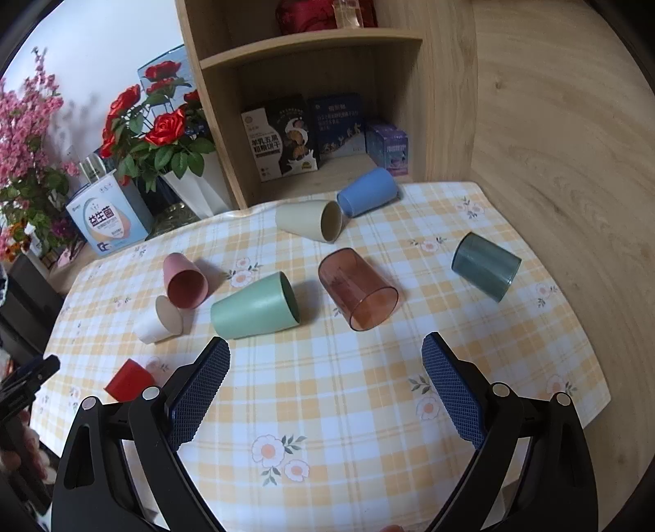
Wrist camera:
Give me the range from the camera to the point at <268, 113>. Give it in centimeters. 56.1 centimeters
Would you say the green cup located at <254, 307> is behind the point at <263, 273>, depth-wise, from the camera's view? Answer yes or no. No
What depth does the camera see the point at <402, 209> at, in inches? 18.8 inches
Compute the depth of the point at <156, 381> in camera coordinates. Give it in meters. 0.292 meters
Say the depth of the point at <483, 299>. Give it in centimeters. 31.2 centimeters
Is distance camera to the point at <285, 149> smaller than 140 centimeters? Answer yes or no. Yes
